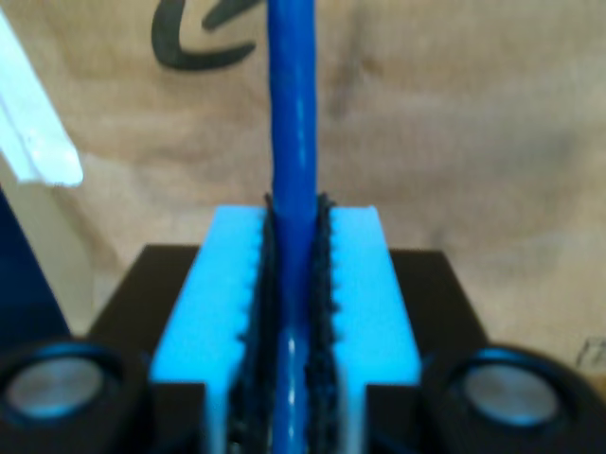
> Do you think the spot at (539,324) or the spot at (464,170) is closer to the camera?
the spot at (464,170)
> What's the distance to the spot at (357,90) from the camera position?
about 30 centimeters
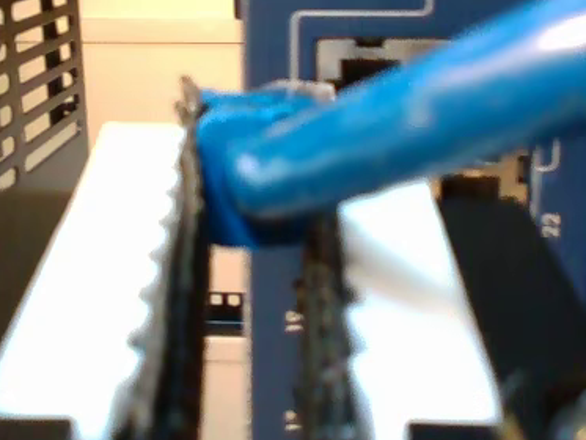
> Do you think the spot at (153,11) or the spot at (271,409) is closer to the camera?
the spot at (271,409)
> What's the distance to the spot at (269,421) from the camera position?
about 14 centimeters
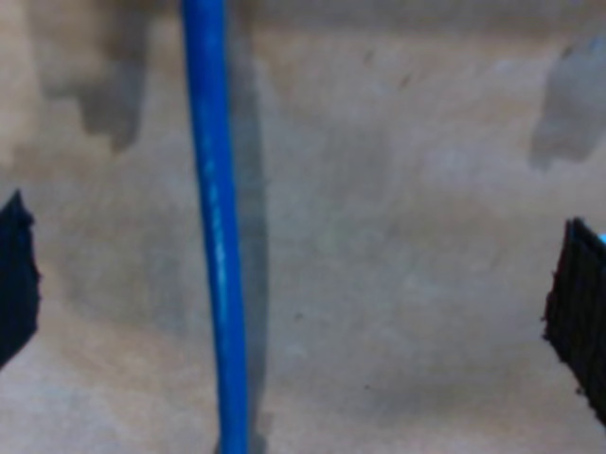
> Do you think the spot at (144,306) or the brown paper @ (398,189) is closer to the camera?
the brown paper @ (398,189)
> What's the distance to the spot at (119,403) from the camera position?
about 17 centimeters
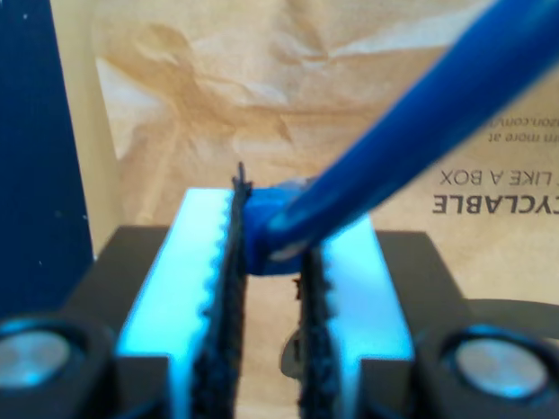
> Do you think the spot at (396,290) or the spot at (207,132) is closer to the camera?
the spot at (396,290)
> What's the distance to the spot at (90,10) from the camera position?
about 28 centimeters
